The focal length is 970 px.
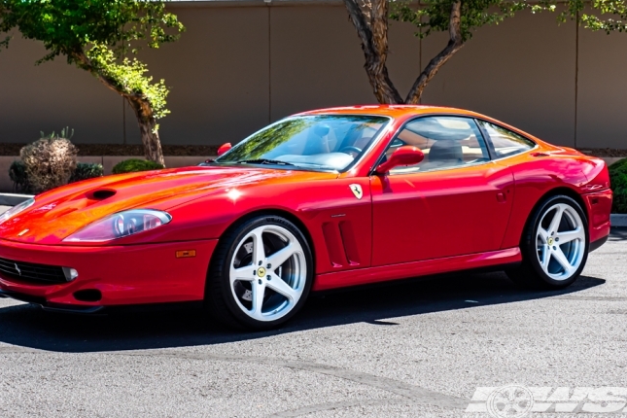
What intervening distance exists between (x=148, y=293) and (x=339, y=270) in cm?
127

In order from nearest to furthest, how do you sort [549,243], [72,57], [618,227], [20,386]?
[20,386], [549,243], [618,227], [72,57]

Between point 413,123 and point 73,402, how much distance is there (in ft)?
11.0

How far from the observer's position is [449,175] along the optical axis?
669 centimetres

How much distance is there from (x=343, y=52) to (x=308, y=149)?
1224 centimetres

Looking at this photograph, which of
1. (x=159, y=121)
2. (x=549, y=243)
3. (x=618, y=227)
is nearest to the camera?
(x=549, y=243)

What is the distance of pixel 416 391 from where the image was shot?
466 cm

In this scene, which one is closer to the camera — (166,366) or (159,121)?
(166,366)

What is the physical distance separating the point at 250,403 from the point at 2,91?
16.4 metres

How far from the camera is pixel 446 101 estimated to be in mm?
18493

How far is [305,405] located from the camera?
14.4ft

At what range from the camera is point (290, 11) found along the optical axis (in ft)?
61.0

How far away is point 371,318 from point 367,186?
2.81 ft

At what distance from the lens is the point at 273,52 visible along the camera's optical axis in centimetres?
1870

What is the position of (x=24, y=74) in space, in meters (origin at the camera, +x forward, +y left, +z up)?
(19.26, 5.75, 2.68)

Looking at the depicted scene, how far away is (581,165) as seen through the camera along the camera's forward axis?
7.56 metres

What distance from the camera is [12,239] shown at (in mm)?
5683

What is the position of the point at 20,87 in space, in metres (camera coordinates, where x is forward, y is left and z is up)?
(19.30, 5.84, 2.44)

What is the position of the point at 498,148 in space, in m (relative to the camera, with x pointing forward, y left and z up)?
(7.20, -1.36, 0.45)

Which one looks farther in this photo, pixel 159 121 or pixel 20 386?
pixel 159 121

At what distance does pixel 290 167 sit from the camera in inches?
252

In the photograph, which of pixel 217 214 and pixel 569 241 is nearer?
pixel 217 214

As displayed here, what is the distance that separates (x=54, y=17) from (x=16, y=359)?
32.0ft
